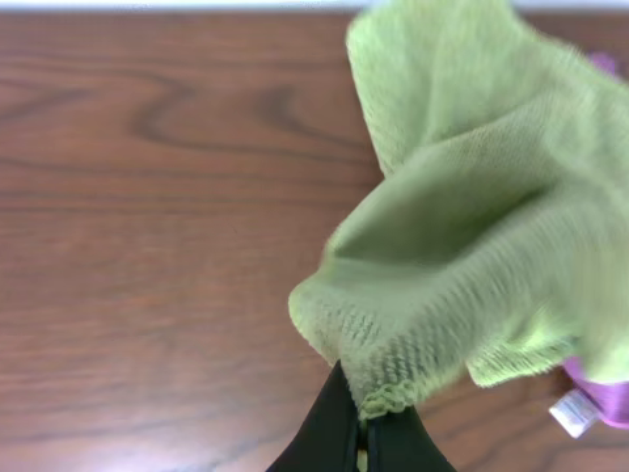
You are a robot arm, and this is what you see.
Prompt: I'd like to know the width of the small white tag near (574,411).
Response: 0.024 meters.

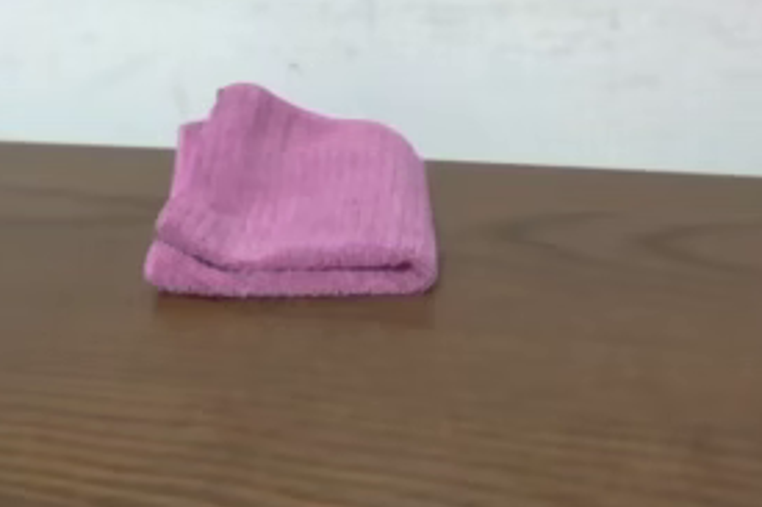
Prompt: I'd like to know the width of the cloth near (297,209).
Response: 0.135 meters.

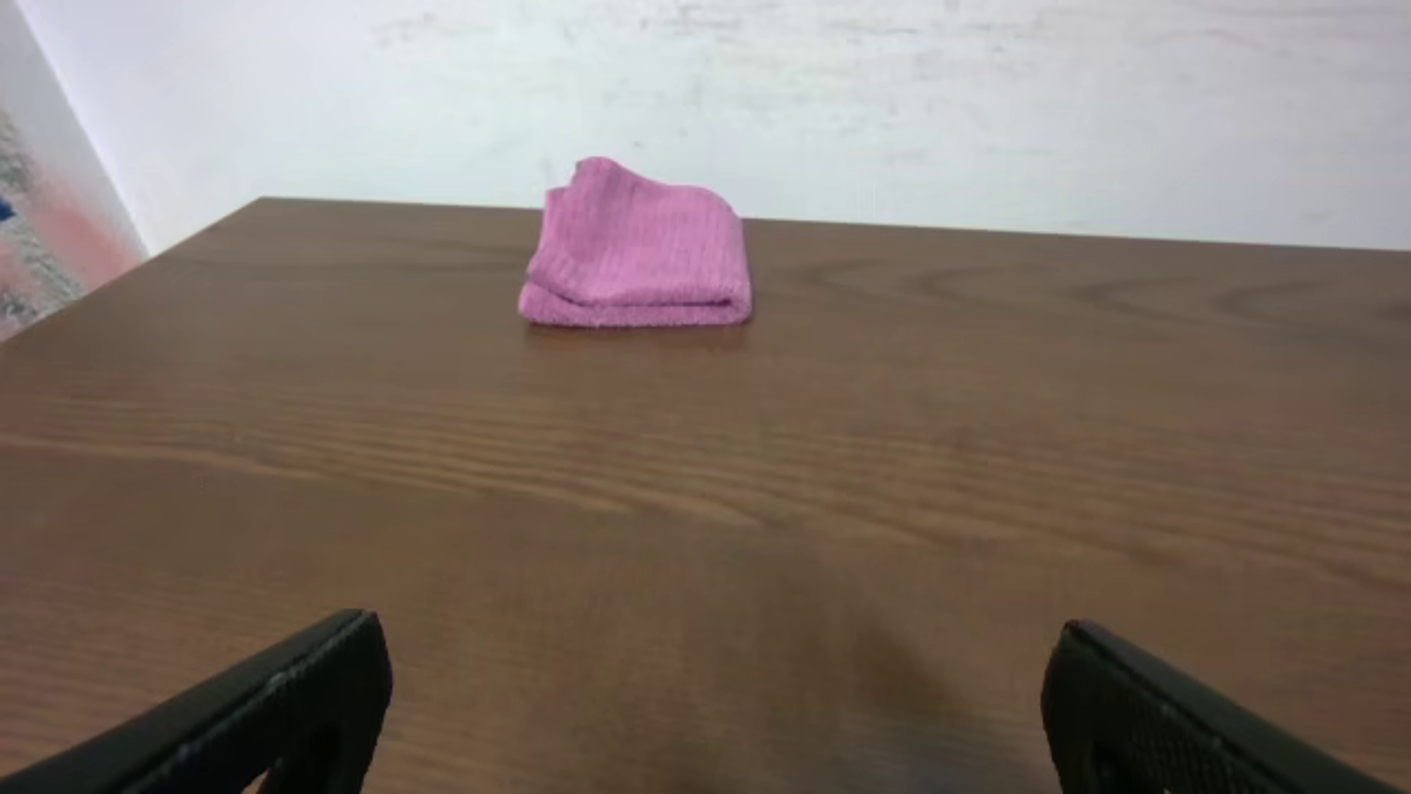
Prompt: I'd like to know the width of the purple cloth.
Response: 0.135 meters.

